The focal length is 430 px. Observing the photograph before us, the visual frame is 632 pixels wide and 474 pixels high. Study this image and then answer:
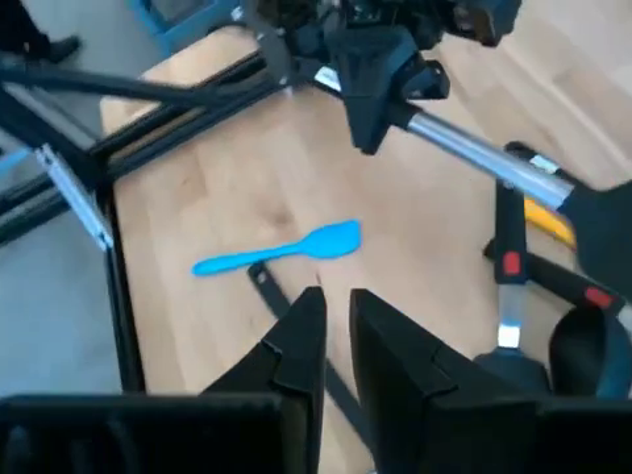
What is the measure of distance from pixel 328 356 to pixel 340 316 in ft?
0.137

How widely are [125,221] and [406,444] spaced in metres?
0.591

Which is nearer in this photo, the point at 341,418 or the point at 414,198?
the point at 341,418

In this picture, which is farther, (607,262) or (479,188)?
(479,188)

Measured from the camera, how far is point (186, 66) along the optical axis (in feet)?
2.222

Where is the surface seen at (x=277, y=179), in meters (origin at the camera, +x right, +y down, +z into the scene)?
(-0.050, -0.073, 0.540)

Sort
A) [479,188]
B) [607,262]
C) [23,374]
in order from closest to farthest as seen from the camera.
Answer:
1. [607,262]
2. [479,188]
3. [23,374]

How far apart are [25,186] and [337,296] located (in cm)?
52.7

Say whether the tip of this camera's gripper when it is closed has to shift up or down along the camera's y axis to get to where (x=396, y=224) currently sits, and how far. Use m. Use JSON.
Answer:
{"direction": "up", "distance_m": 0.032}

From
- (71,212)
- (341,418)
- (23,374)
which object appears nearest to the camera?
(341,418)

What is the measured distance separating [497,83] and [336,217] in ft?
0.805

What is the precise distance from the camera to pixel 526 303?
15.83 inches

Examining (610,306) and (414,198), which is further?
(414,198)

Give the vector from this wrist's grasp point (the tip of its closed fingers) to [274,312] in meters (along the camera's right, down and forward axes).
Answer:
(-0.052, 0.065, 0.359)

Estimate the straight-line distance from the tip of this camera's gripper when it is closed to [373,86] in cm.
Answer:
22.2

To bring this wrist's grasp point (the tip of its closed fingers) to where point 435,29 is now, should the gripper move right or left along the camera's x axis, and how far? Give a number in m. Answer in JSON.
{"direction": "right", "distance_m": 0.076}

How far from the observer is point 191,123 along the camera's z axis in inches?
23.66

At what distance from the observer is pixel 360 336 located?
95 mm

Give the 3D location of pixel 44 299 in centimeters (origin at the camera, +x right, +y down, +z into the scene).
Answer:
(-105.9, 24.3, 161.8)

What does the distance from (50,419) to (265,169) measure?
1.741 ft

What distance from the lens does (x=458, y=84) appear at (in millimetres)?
518

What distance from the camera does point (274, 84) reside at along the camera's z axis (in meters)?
0.587

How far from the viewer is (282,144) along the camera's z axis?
56.0 centimetres

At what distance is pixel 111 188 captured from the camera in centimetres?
62.1

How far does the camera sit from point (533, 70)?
1.629ft

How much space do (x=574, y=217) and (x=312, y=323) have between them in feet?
0.672

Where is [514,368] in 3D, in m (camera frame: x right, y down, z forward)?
(0.172, 0.114, 0.376)
